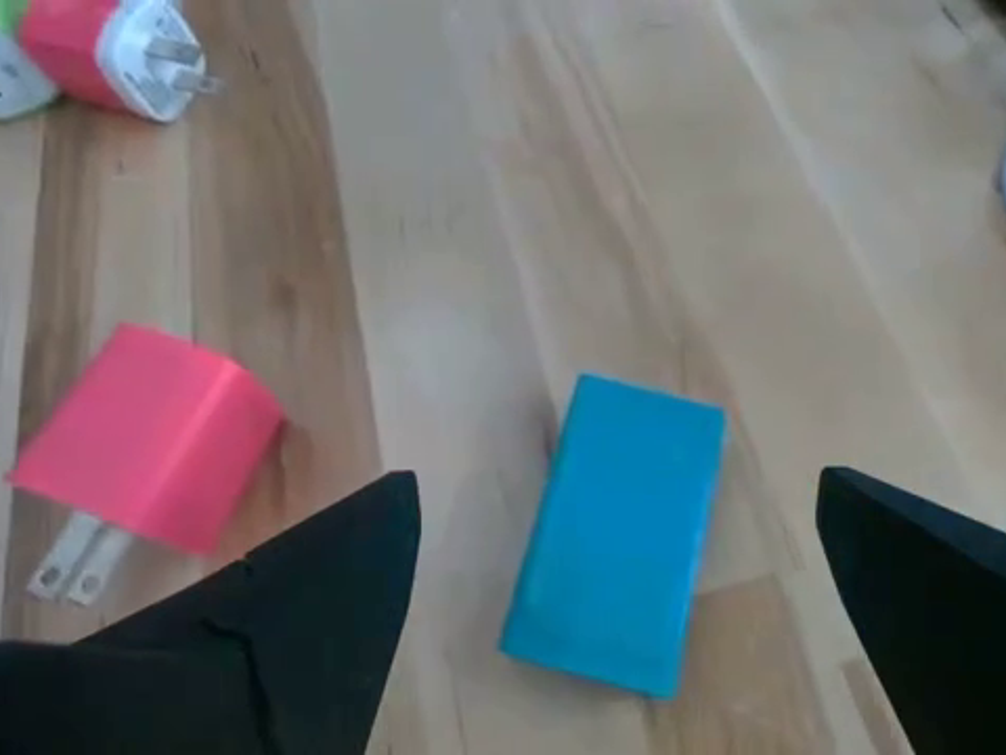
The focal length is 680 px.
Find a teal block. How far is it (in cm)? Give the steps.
Position in the image: (617, 533)
Edges: (584, 678), (660, 390)
Size in pixels = sqrt((660 - 584)^2 + (678 - 390)^2) = 298 px
Physical size ≈ 6.0 cm
Depth = focal length * physical size / size in pixels = 680 * 6.0 / 298 = 13.7 cm
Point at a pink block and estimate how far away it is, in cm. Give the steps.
Position in the image: (149, 439)
Edges: (111, 521), (198, 347)
Size in pixels = sqrt((198 - 111)^2 + (521 - 347)^2) = 195 px
Physical size ≈ 3.7 cm
Depth = focal length * physical size / size in pixels = 680 * 3.7 / 195 = 12.9 cm
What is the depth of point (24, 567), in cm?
15.3
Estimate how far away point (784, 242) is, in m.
0.189
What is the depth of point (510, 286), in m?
0.184
